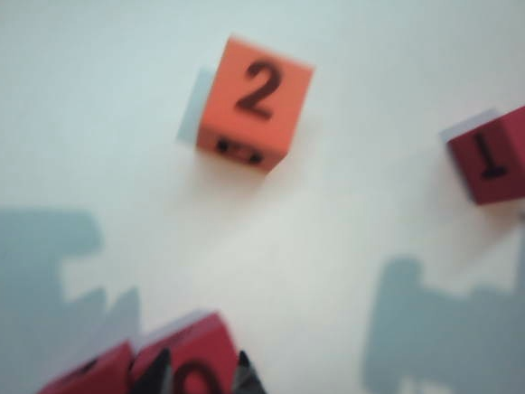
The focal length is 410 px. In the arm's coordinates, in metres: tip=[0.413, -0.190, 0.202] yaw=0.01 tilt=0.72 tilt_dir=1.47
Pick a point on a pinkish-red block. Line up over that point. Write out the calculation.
Pinkish-red block: at (204, 359)
Spot straight below the gripper: (200, 323)
Gap right in the image ≈ 0.003 m
Gap up in the image ≈ -0.015 m
Image right, in the arm's axes = (cos(yaw), sin(yaw)) = (cos(0.01), sin(0.01)) = (1.000, 0.010)
Image up, in the arm's axes = (-sin(yaw), cos(yaw)) = (-0.010, 1.000)
Move = gap right × image right + gap up × image up = 0.003 × (1.000, 0.010) + (-0.015) × (-0.010, 1.000) = (0.003, -0.015) m
Target = tip + move = (0.413, -0.190) + (0.003, -0.015) = (0.416, -0.205) m
Distance to move = √(0.003² + (-0.015)²) = 0.015 m
Already lined up (within 0.02 m)? 0.015 < 0.02, so yes
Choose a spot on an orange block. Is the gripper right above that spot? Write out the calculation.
Orange block: at (250, 115)
Spot straight below the gripper: (200, 323)
Gap right in the image ≈ 0.022 m
Gap up in the image ≈ 0.111 m
Image right, in the arm's axes = (cos(yaw), sin(yaw)) = (cos(0.01), sin(0.01)) = (1.000, 0.010)
Image up, in the arm's axes = (-sin(yaw), cos(yaw)) = (-0.010, 1.000)
Move = gap right × image right + gap up × image up = 0.022 × (1.000, 0.010) + 0.111 × (-0.010, 1.000) = (0.021, 0.111) m
Target = tip + move = (0.413, -0.190) + (0.021, 0.111) = (0.434, -0.079) m
Distance to move = √(0.021² + 0.111²) = 0.113 m
Lined up (within 0.02 m)? 0.113 ≥ 0.02, so no
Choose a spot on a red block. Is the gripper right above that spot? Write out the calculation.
Red block: at (490, 152)
Spot straight below the gripper: (200, 323)
Gap right in the image ≈ 0.177 m
Gap up in the image ≈ 0.107 m
Image right, in the arm's axes = (cos(yaw), sin(yaw)) = (cos(0.01), sin(0.01)) = (1.000, 0.010)
Image up, in the arm's axes = (-sin(yaw), cos(yaw)) = (-0.010, 1.000)
Move = gap right × image right + gap up × image up = 0.177 × (1.000, 0.010) + 0.107 × (-0.010, 1.000) = (0.176, 0.109) m
Target = tip + move = (0.413, -0.190) + (0.176, 0.109) = (0.589, -0.081) m
Distance to move = √(0.176² + 0.109²) = 0.207 m
Lined up (within 0.02 m)? 0.207 ≥ 0.02, so no
